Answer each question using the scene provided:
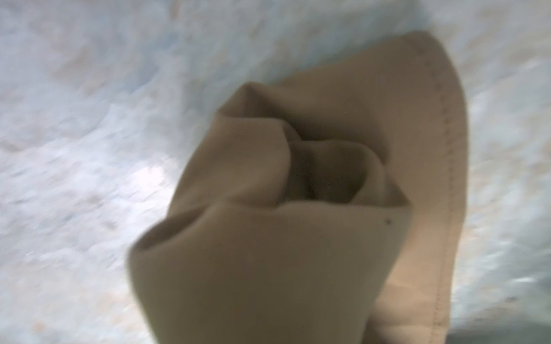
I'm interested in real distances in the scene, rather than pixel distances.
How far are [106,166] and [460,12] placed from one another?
141mm

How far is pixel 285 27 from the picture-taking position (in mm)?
75

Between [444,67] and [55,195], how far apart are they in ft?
0.54

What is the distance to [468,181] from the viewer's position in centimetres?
10.4

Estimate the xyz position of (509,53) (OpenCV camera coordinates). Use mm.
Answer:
(83, -39, 81)

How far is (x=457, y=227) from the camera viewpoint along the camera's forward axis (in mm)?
113

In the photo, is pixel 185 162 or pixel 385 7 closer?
pixel 385 7

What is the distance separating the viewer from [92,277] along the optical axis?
0.399ft

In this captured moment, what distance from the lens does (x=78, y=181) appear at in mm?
97

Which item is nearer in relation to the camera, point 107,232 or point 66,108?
point 66,108

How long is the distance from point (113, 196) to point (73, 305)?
0.272 ft

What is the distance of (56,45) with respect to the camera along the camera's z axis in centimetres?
7.5

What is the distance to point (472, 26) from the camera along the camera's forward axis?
7.7 cm

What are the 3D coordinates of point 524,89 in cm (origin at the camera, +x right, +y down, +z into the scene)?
(9.4, -2.9, 8.7)

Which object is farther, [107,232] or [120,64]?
[107,232]

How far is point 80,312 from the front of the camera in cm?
13.4

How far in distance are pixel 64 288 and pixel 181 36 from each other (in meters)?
0.14

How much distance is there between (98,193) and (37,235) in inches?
1.66

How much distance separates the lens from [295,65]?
80 millimetres

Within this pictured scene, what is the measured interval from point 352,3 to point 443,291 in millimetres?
149

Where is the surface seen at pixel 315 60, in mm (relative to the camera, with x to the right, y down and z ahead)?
(14, -36, 80)
